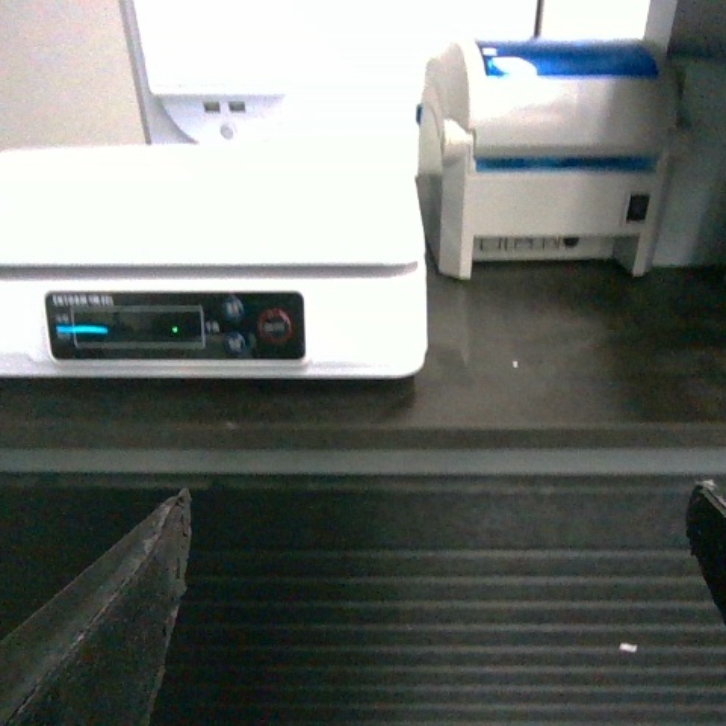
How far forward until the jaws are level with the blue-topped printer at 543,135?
0.385 metres.
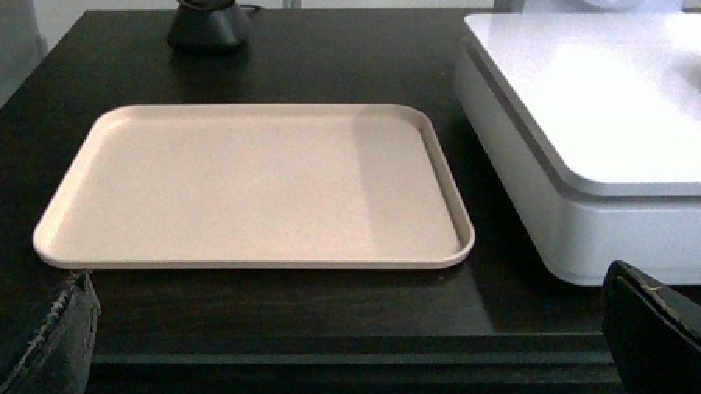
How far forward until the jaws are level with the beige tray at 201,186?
0.338 metres.
